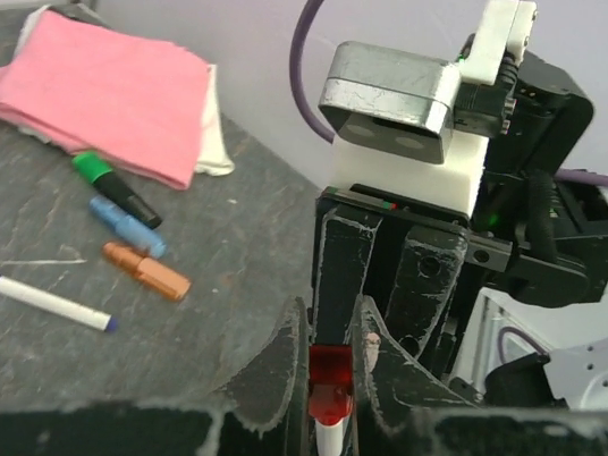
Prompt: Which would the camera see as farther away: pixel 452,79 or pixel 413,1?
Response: Pixel 413,1

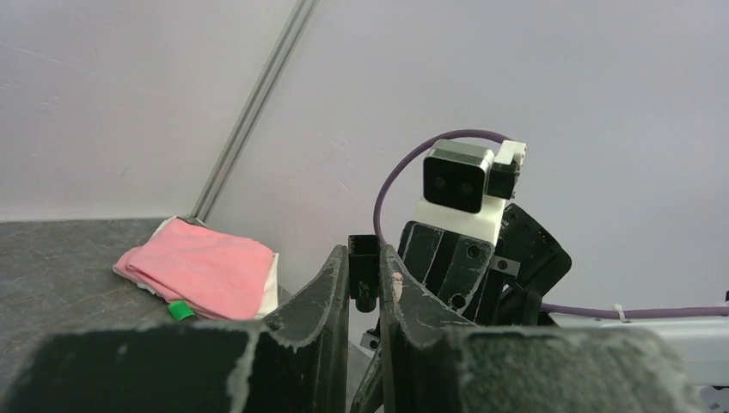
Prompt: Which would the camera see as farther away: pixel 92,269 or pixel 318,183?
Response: Pixel 318,183

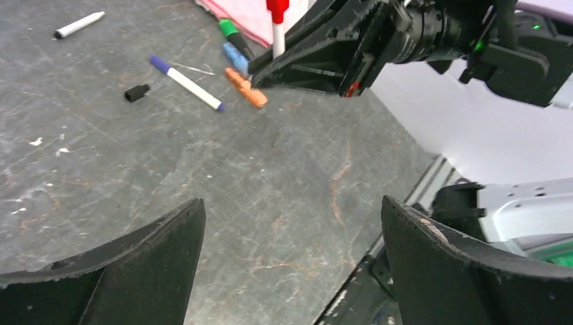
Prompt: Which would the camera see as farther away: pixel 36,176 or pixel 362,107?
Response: Pixel 362,107

